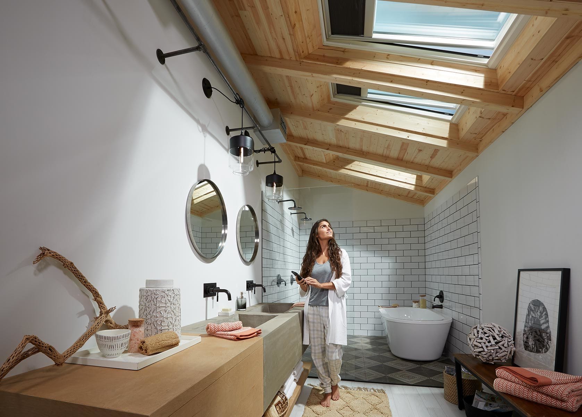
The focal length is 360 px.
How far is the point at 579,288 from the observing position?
2238mm

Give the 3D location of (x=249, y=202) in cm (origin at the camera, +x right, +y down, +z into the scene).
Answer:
(-44, -6, 379)

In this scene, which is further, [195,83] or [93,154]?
[195,83]

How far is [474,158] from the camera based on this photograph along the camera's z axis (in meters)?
4.02

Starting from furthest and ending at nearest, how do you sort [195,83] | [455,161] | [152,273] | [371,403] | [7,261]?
[455,161], [371,403], [195,83], [152,273], [7,261]

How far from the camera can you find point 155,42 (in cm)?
211

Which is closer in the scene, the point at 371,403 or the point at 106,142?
the point at 106,142

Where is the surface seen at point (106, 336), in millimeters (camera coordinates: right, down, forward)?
(-688, 477, 1329)

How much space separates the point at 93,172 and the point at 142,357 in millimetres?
797

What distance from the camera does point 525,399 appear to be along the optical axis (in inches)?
83.4

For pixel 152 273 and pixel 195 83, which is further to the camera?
pixel 195 83

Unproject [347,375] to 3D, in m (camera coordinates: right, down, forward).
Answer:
(0.63, 1.86, 3.97)

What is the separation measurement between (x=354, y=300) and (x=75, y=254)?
303 centimetres

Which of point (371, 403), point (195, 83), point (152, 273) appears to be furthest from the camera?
point (371, 403)

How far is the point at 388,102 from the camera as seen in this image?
3.78m

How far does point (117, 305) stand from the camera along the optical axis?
1.67 metres

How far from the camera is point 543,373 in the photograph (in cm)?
214

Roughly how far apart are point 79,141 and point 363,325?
3427 millimetres

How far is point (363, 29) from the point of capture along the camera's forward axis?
2.79 meters

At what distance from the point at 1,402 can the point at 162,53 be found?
1885mm

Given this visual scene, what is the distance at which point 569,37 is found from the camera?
2170 mm

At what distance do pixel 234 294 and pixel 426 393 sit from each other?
225cm

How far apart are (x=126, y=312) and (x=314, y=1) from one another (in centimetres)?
228
